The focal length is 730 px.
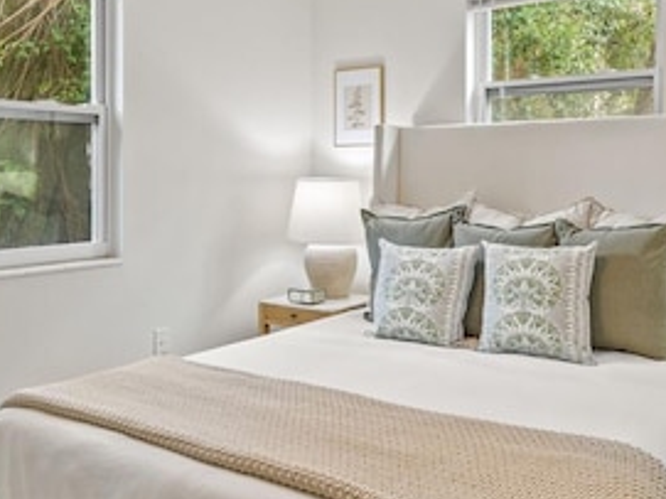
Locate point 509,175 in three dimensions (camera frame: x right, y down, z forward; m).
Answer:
(0.90, -0.38, 3.57)

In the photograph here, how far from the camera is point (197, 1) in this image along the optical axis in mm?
3907

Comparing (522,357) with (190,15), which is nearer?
(522,357)

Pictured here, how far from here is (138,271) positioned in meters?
3.78

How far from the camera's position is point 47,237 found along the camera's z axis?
3.57 m

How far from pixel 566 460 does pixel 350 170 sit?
2.97 m

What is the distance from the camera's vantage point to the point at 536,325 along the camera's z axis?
8.55 ft

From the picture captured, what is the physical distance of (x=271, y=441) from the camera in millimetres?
1876

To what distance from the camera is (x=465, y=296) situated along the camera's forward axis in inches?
115

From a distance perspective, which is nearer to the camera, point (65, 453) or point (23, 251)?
point (65, 453)

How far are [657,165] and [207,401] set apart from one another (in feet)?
7.12

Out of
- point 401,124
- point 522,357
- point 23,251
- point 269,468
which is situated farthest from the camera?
point 401,124

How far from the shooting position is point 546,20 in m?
3.64

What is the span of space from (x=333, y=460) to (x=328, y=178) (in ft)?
9.59

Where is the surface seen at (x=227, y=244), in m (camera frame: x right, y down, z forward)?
(-0.58, -0.04, 4.20)

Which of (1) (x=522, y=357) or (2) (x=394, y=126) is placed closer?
(1) (x=522, y=357)

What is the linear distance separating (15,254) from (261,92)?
5.36 ft

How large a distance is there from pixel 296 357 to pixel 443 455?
1057mm

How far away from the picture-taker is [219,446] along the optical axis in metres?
1.85

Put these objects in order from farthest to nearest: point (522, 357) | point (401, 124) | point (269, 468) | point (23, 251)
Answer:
point (401, 124)
point (23, 251)
point (522, 357)
point (269, 468)

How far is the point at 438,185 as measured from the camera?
3.85m

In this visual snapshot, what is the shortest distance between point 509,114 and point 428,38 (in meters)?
0.65

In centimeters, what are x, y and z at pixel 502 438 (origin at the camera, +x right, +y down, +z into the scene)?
(43, 47, 184)
